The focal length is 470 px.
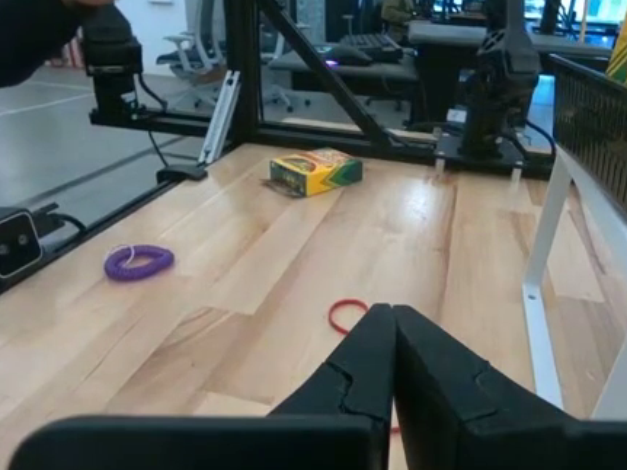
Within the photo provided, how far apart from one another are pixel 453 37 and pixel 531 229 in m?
0.700

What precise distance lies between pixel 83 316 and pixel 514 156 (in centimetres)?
57.8

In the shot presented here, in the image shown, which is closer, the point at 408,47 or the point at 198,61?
the point at 408,47

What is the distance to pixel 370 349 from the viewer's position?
0.080m

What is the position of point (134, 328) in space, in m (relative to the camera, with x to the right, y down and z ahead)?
(-0.127, 0.067, 0.350)

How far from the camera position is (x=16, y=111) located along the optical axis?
11.326 feet

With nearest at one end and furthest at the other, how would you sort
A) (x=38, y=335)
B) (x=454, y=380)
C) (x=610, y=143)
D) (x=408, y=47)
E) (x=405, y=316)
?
(x=454, y=380), (x=405, y=316), (x=610, y=143), (x=38, y=335), (x=408, y=47)

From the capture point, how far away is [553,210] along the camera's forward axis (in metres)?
0.366

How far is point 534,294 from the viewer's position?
38.6 centimetres

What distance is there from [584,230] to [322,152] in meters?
0.337

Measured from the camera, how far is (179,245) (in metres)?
0.463

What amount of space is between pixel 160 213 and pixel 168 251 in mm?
101

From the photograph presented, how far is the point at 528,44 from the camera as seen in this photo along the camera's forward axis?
597 mm

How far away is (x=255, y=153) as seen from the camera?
71.9 centimetres

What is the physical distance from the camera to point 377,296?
39.0cm

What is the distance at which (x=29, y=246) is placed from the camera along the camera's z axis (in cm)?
40.5

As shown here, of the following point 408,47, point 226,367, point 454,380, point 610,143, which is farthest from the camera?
point 408,47

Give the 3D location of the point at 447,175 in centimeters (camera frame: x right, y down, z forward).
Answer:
(18.9, -8.4, 65.5)

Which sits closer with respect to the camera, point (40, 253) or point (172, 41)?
point (40, 253)

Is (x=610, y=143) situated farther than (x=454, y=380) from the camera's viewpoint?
Yes

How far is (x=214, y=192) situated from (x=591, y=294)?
0.419m

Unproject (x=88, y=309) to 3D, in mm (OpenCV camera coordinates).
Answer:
(-169, 56, 370)

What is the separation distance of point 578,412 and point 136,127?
758 millimetres
